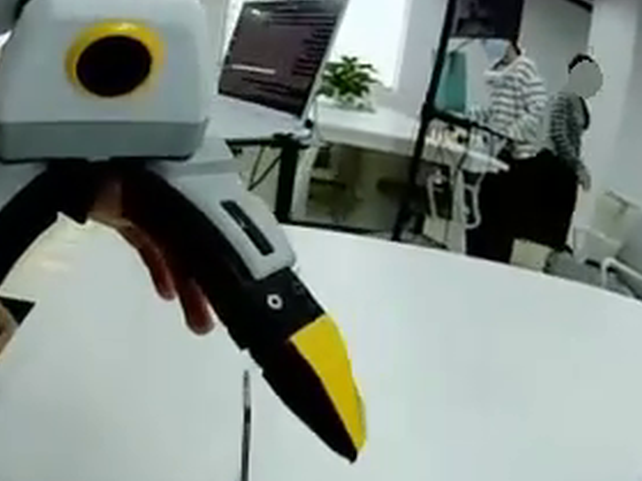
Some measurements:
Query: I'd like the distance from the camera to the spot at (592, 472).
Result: 0.336 m
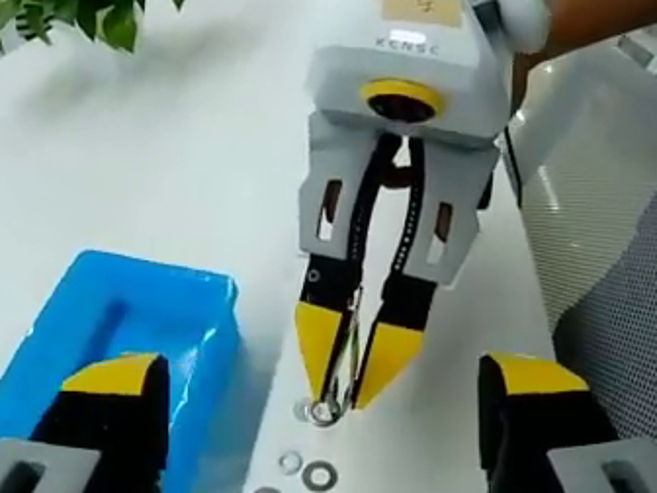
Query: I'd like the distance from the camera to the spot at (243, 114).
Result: 0.492 m
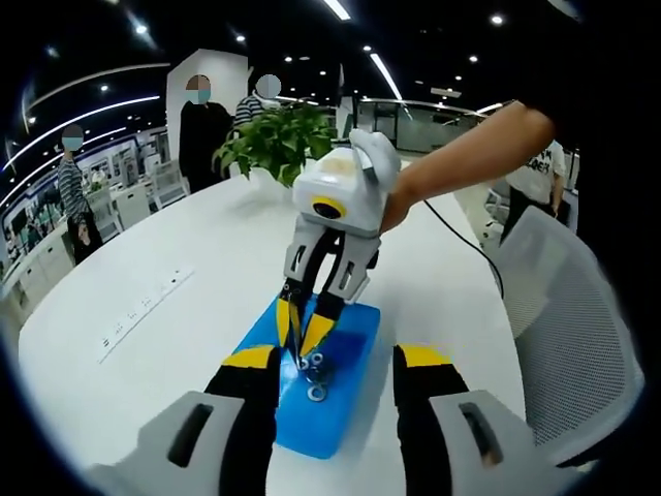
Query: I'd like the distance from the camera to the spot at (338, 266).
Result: 0.199 m
